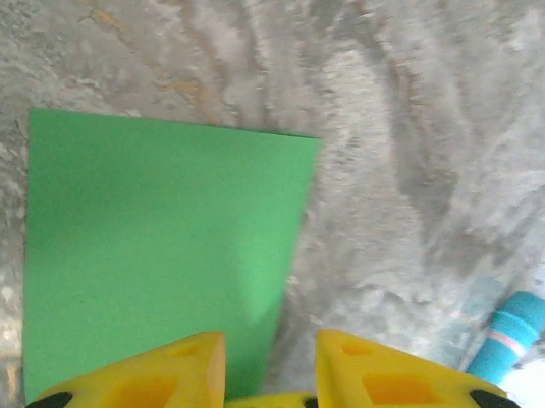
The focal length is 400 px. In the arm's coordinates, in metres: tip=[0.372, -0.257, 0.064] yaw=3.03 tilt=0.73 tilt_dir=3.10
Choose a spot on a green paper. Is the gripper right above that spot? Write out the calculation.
Green paper: pixel (163, 224)
Where the gripper would land: (162, 265)
Offset right in the picture ~ 0.001 m
Offset up in the picture ~ 0.015 m
Picture right, in the arm's axes = (cos(yaw), sin(yaw)) = (cos(3.03), sin(3.03)) = (-0.994, 0.111)
Picture up, in the arm's axes = (-sin(yaw), cos(yaw)) = (-0.111, -0.994)
Move = offset right * picture right + offset up * picture up = 0.001 * (-0.994, 0.111) + 0.015 * (-0.111, -0.994) = (-0.003, -0.015) m
Target = tip + move = (0.372, -0.257) + (-0.003, -0.015) = (0.369, -0.272) m
Distance to move = sqrt((-0.003)**2 + (-0.015)**2) = 0.015 m
Lined up (within 0.02 m)? 0.015 < 0.02, so yes
